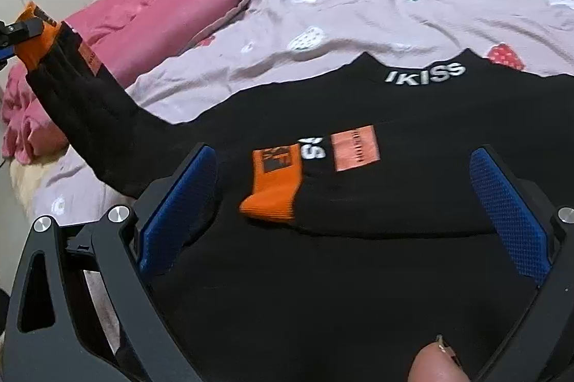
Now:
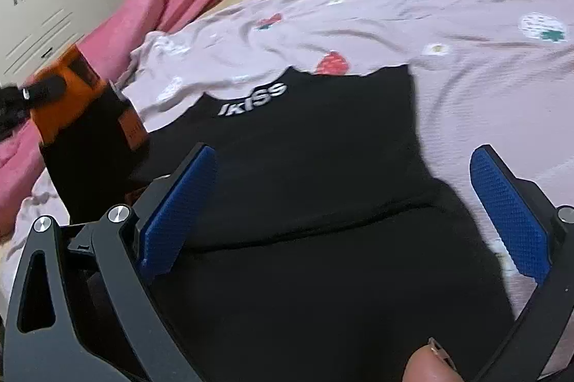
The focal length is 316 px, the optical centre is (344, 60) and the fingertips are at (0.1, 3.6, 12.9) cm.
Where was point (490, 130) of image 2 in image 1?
out of view
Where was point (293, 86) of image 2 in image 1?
[471, 70]
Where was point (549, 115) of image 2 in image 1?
out of view
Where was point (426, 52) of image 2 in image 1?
out of view
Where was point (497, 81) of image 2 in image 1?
out of view
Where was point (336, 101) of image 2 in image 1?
[514, 95]
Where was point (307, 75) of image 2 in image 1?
[487, 62]
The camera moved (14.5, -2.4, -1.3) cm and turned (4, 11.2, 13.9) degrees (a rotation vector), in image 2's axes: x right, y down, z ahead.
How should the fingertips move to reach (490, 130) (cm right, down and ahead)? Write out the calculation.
Same point in image 1: out of view, so can't triangulate
Depth by eye ≈ 25.1 cm
Right of the camera ≈ 12.8 cm
Down from the camera ≈ 6.1 cm
From the fingertips = (right, down, depth) - fingertips = (12.8, 6.1, 25.1) - (0.1, 3.6, 12.9) = (12.7, 2.5, 12.2) cm
If I closed now, would that point be between the fingertips? no
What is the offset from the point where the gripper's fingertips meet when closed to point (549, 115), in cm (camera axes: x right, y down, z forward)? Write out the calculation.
Same point in image 1: out of view, so can't triangulate
Depth by eye ≈ 23.5 cm
Right of the camera ≈ 18.3 cm
Down from the camera ≈ 4.9 cm
From the fingertips = (right, down, depth) - fingertips = (18.3, 4.9, 23.5) - (0.1, 3.6, 12.9) = (18.2, 1.3, 10.6) cm
If I closed now, would that point be between the fingertips? no
